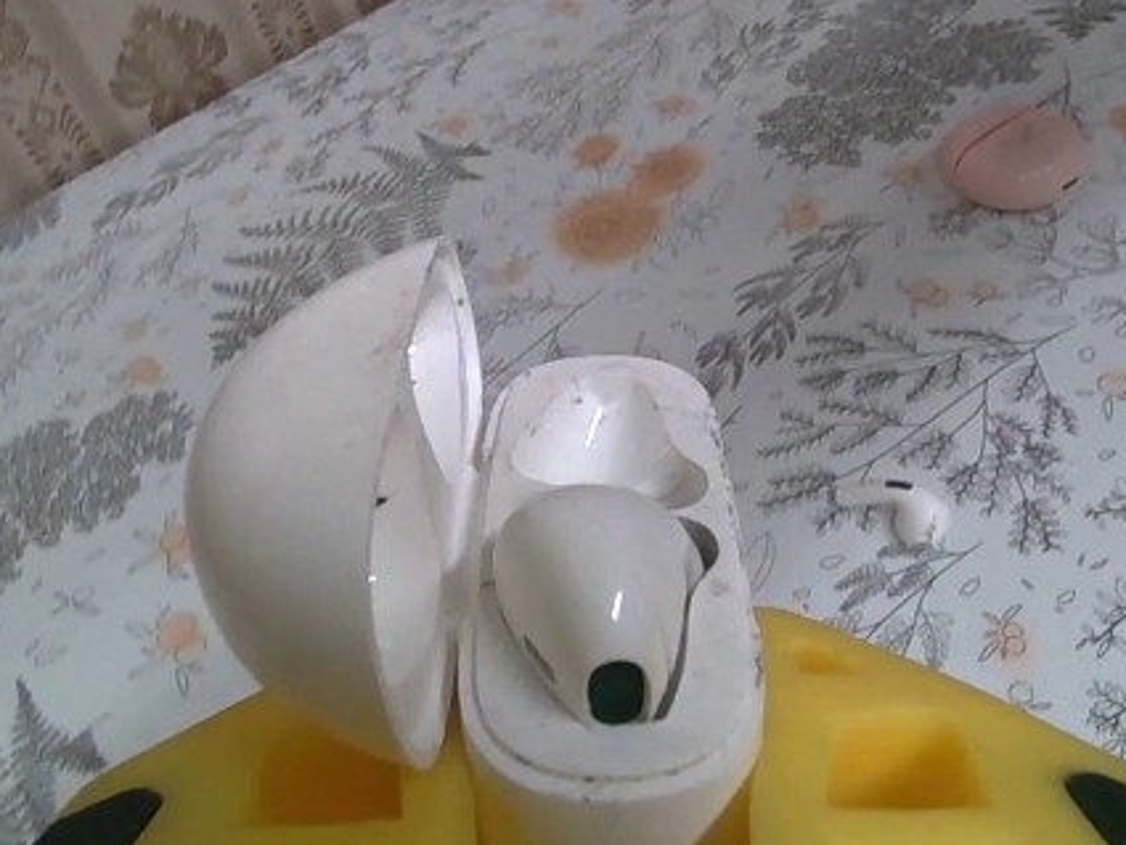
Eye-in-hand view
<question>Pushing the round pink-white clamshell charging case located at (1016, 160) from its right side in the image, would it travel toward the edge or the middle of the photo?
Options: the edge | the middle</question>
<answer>the middle</answer>
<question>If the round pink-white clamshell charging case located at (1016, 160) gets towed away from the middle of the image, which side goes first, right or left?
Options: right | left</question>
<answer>right</answer>
